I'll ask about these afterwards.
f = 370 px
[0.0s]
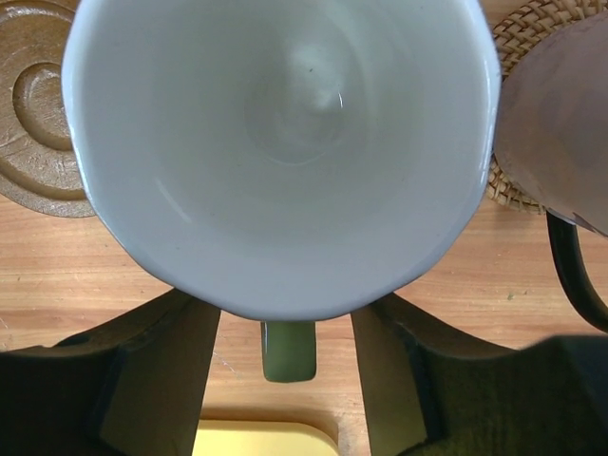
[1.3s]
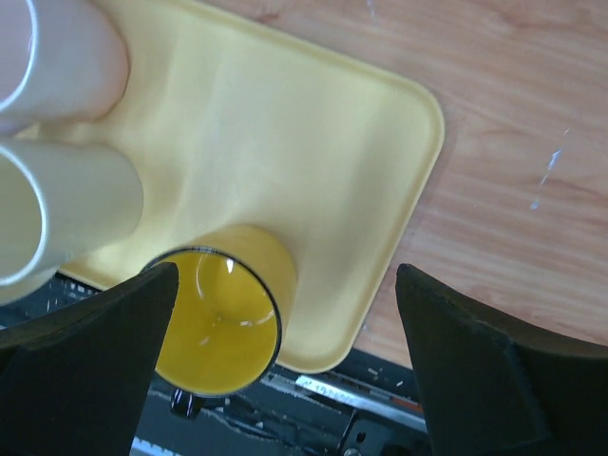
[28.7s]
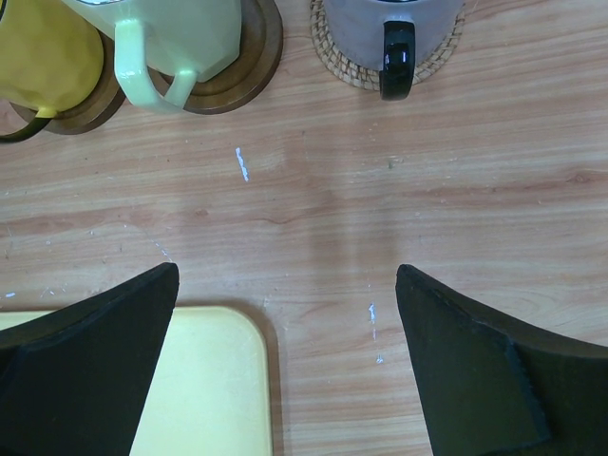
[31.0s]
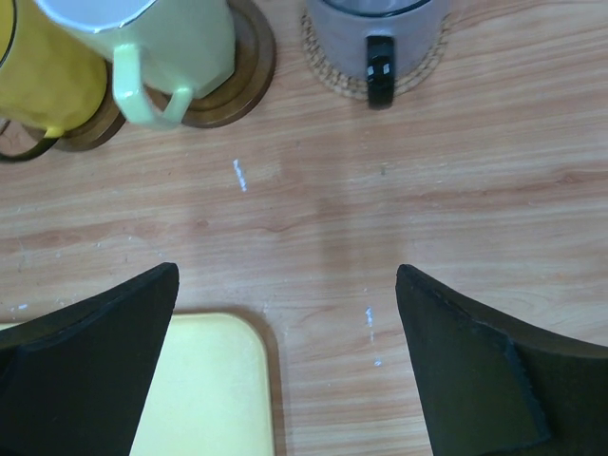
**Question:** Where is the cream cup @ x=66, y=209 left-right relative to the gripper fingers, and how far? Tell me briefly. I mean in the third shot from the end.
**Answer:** 12.4 centimeters to the left.

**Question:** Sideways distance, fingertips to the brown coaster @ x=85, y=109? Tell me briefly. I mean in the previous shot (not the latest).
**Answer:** About 16.0 centimeters to the left, I think.

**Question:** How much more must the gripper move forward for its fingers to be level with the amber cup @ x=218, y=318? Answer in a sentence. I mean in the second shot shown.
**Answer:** That'd be 4.5 centimeters.

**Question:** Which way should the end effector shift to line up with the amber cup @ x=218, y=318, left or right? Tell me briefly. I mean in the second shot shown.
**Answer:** Looks like left.

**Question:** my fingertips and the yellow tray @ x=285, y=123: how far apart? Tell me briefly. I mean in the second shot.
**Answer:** My estimate: 14.2 centimeters.

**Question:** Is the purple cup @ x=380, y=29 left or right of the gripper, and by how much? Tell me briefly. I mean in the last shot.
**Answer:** Roughly 4.7 centimeters to the right.

